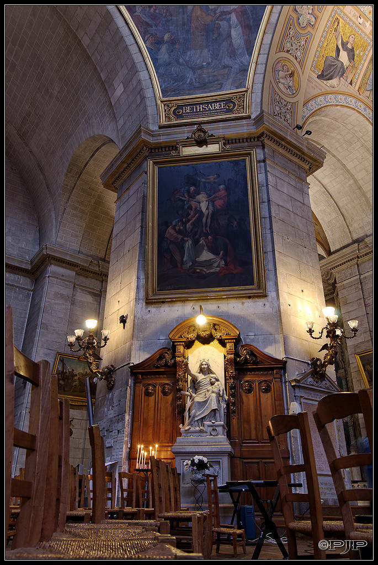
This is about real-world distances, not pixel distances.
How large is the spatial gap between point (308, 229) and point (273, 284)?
88.6 inches

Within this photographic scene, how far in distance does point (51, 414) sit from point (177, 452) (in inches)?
243

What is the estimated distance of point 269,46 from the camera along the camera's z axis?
11.5m

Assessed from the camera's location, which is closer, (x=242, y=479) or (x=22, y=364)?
(x=22, y=364)

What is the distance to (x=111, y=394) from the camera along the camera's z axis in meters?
9.49

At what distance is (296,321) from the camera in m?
9.17

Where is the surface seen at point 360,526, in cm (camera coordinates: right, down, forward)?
(96, 136, 250)

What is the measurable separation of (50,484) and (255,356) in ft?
22.6

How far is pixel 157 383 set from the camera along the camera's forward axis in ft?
29.2

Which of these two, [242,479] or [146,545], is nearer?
[146,545]

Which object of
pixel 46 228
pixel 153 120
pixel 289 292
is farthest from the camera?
pixel 46 228

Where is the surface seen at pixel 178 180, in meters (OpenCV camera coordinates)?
(-0.25, -2.48, 10.88)

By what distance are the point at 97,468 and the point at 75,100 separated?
44.6 feet

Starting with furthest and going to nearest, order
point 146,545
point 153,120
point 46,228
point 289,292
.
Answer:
1. point 46,228
2. point 153,120
3. point 289,292
4. point 146,545

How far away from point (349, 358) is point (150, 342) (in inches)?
308

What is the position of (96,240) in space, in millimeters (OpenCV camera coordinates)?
(-3379, -1528, 16469)

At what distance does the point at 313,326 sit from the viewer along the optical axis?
9.41 meters

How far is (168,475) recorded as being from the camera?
5.29 meters

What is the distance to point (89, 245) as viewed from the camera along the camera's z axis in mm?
16281

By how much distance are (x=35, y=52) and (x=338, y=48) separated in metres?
9.21

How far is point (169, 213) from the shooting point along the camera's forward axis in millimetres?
10594

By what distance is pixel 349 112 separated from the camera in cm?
1448

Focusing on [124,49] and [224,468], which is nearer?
[224,468]
